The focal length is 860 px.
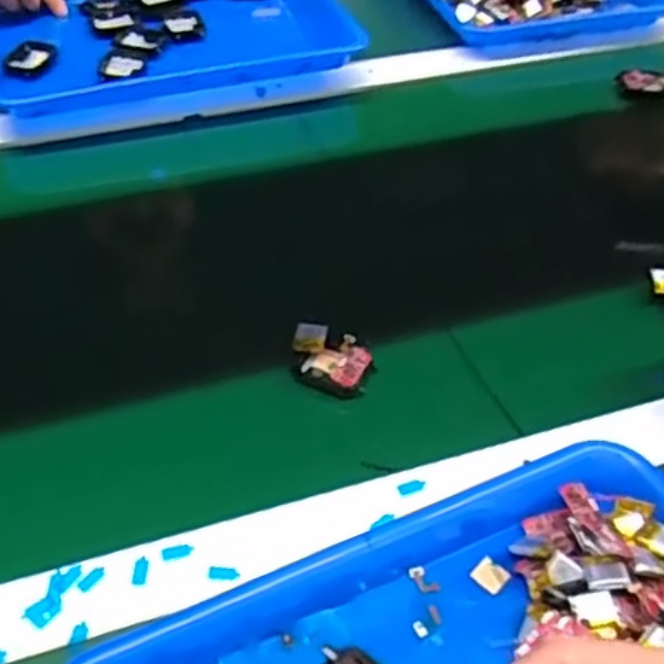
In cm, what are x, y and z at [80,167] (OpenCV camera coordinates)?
(-21.3, -14.0, 72.1)

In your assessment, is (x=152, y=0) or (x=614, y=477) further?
(x=152, y=0)

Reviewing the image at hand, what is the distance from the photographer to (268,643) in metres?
0.408

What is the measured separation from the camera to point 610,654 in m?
0.260

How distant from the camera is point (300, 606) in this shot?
0.411m

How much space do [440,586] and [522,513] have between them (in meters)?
0.063

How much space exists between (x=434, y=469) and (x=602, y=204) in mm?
997

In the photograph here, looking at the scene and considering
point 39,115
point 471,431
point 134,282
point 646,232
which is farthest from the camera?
point 646,232

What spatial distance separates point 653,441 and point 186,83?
47.2cm

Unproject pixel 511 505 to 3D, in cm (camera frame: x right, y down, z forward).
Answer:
(9.5, 9.3, 46.4)

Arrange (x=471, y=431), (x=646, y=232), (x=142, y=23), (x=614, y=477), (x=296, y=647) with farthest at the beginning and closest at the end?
(x=646, y=232) → (x=142, y=23) → (x=471, y=431) → (x=614, y=477) → (x=296, y=647)

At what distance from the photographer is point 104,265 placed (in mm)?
1098

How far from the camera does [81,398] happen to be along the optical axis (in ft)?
3.703

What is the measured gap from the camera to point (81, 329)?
1.111 m

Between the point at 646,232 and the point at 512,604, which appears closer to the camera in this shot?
the point at 512,604

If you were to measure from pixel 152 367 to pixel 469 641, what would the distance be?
0.796m

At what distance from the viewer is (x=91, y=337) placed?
1118 millimetres

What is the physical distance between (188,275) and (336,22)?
1.504 feet

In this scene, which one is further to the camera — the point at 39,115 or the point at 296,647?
the point at 39,115

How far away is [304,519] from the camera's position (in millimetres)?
472

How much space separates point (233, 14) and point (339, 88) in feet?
0.452

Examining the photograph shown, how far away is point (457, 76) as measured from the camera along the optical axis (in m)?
0.818

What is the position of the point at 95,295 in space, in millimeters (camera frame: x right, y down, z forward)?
(-307, -48, 1106)
